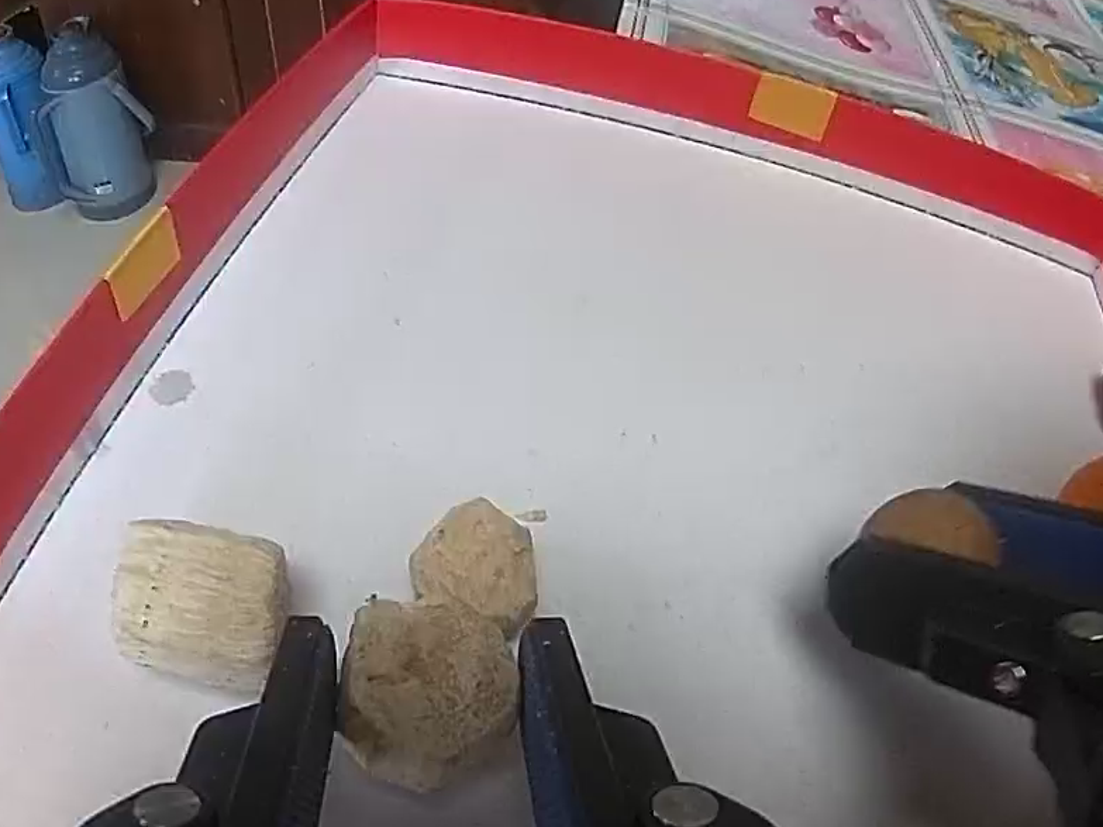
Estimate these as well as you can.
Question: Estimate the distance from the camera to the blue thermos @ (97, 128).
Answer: 137.9 cm

